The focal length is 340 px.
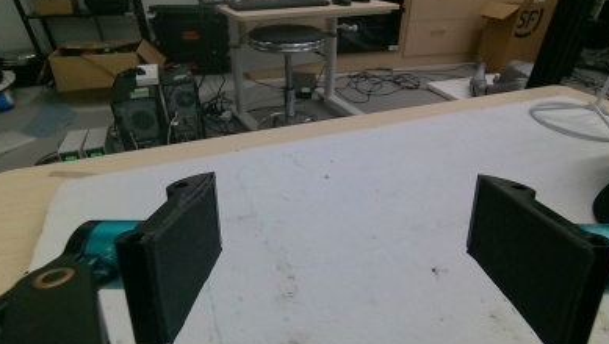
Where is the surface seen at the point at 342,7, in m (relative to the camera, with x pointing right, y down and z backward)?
(0.167, -0.730, -1.504)

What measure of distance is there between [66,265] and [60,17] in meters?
3.241

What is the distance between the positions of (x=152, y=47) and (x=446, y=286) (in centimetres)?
279.5

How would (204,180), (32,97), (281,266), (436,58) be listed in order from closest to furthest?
1. (204,180)
2. (281,266)
3. (32,97)
4. (436,58)

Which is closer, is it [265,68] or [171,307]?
[171,307]

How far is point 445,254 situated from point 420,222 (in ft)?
0.137

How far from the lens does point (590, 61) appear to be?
124.06 inches

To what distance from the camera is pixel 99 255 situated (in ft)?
0.243

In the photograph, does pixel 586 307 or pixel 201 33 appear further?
pixel 201 33

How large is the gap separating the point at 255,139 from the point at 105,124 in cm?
191.3

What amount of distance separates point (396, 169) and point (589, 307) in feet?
1.120

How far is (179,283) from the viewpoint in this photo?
7.4 cm

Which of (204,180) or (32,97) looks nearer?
(204,180)

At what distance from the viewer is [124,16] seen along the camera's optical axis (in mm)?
2623

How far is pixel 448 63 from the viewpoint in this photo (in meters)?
3.050

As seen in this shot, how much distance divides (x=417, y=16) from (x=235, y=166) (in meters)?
2.842

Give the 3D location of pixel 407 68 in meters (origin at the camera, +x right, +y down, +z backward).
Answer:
(0.905, -0.910, -2.959)

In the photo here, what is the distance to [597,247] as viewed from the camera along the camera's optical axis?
5.9cm

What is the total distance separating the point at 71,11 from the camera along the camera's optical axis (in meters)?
2.438

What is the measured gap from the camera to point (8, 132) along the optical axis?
1.929m

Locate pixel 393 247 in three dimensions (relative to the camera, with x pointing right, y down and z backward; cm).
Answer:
(7.8, 6.6, -29.2)

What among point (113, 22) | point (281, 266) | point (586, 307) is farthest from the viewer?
point (113, 22)

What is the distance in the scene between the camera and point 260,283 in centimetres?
26.1
